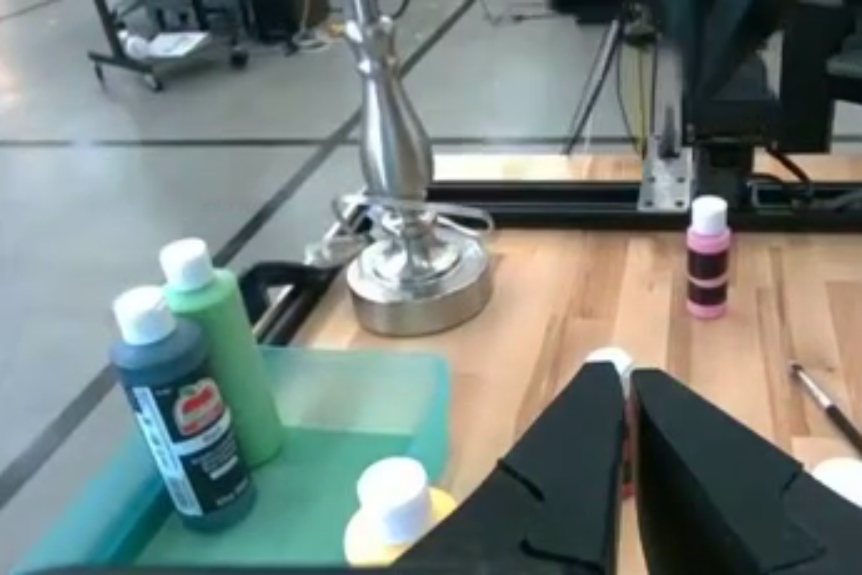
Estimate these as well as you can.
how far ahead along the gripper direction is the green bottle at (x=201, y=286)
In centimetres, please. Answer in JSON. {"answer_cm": 28.3}
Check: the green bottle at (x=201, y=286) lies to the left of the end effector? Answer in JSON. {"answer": true}
